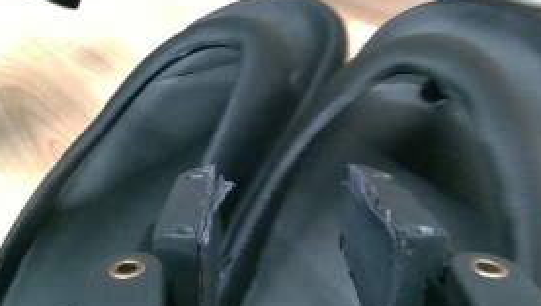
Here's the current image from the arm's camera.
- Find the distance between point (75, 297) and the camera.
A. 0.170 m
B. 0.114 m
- A
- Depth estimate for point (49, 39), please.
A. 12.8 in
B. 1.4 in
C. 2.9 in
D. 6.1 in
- A
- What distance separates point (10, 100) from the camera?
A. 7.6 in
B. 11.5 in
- B
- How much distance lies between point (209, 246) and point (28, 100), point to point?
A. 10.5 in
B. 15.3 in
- A
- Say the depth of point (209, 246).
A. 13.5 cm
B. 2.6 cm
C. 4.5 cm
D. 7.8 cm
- D
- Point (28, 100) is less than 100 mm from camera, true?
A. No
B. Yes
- A
